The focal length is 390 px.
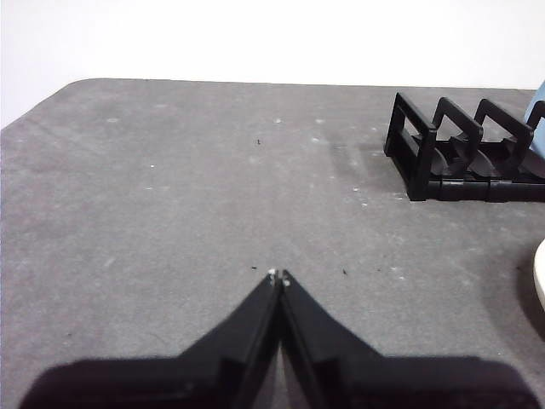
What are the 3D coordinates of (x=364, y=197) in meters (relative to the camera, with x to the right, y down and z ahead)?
(0.090, -0.008, 0.407)

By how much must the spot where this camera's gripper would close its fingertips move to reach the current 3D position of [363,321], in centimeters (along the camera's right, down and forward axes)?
(5.9, 5.4, 13.7)

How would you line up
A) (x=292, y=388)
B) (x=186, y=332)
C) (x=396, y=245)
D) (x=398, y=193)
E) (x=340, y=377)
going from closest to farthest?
(x=340, y=377)
(x=292, y=388)
(x=186, y=332)
(x=396, y=245)
(x=398, y=193)

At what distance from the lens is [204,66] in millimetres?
736

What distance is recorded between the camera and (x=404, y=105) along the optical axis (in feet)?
1.487

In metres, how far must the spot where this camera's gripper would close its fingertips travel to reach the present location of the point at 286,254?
0.194

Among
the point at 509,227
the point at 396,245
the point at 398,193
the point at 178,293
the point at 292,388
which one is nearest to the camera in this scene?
the point at 292,388

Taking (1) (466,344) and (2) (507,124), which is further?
(2) (507,124)

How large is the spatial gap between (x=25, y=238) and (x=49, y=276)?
60 millimetres

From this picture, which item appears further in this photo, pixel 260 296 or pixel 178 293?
pixel 178 293

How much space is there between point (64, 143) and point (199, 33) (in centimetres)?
34.5

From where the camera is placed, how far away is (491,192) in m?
0.404

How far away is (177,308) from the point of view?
10.74 inches

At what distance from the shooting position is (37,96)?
74.6cm

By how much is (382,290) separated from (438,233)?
0.335 ft

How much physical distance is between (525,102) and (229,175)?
23.08 inches

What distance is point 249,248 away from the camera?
12.99 inches

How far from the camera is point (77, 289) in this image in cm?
28.4

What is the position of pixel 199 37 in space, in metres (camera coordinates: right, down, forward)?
(-0.144, -0.306, 0.708)

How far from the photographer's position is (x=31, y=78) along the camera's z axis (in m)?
0.727

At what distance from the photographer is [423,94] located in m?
0.722

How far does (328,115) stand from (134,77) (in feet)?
1.280

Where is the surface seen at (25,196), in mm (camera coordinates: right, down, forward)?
(-249, -9, 382)

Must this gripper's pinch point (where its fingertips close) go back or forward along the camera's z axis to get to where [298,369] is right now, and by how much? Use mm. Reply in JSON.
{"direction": "back", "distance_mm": 44}

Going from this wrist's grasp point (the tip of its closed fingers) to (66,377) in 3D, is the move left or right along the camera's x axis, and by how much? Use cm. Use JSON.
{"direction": "left", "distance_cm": 2.9}

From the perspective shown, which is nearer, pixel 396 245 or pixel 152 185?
pixel 396 245

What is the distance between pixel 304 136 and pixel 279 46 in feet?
0.908
